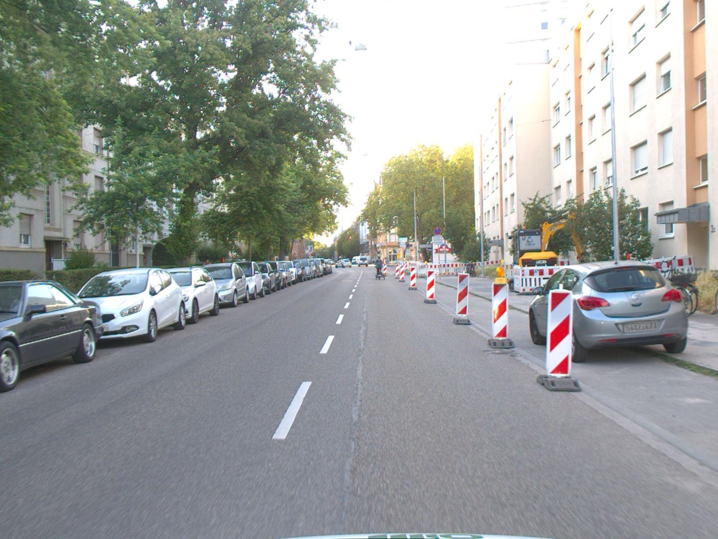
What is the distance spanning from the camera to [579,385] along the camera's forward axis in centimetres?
890

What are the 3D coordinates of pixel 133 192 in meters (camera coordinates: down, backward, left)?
(-3.20, -31.96, 9.79)

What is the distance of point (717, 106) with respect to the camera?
927 inches

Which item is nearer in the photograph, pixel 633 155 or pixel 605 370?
pixel 605 370

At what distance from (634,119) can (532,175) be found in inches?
806

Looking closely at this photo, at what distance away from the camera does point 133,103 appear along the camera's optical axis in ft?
115

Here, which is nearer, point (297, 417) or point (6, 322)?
point (297, 417)

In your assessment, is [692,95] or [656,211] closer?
[692,95]

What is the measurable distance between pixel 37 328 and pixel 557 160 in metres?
46.1

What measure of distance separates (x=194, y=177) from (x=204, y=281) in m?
15.8

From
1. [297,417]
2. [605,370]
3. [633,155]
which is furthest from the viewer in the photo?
[633,155]

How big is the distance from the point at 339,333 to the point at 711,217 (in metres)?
15.4

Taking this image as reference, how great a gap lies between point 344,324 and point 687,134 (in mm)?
16188

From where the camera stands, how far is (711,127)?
24076mm

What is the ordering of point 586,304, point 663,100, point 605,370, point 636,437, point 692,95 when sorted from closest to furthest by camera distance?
point 636,437, point 605,370, point 586,304, point 692,95, point 663,100

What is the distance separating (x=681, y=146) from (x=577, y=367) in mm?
19542

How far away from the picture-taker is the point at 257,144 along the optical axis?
37.2m

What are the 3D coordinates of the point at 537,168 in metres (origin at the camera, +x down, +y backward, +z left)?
(-7.11, -52.93, -13.17)

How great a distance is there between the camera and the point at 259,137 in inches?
1591

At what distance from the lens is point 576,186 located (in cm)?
4457

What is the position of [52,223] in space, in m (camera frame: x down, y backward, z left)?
(-2.51, -42.41, 17.61)

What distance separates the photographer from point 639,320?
1067cm

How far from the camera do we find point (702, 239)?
86.2ft
